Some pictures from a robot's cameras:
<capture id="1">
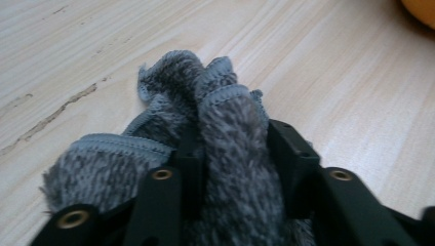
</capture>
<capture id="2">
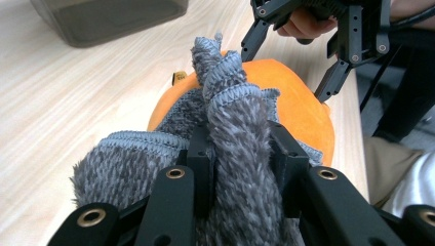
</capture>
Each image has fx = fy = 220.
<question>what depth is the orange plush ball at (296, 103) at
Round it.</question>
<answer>14 cm from the camera.</answer>
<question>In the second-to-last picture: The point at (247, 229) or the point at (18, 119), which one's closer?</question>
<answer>That would be the point at (247, 229).</answer>
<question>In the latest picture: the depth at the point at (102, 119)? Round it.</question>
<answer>Somewhere near 22 cm.</answer>
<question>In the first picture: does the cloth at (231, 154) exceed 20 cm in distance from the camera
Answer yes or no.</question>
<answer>no</answer>
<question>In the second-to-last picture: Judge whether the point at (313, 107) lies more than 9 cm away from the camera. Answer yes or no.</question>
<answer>yes</answer>
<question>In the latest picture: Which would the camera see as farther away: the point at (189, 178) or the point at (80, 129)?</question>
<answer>The farther one is the point at (80, 129).</answer>
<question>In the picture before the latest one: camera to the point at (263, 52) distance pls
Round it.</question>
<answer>The camera is 15 cm from the point at (263, 52).</answer>
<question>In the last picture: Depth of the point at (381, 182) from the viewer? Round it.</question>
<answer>It's roughly 32 cm from the lens.</answer>
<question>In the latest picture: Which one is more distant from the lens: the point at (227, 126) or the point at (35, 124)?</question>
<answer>The more distant is the point at (35, 124).</answer>
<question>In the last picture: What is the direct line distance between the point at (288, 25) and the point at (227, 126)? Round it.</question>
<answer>That's roughly 20 cm.</answer>
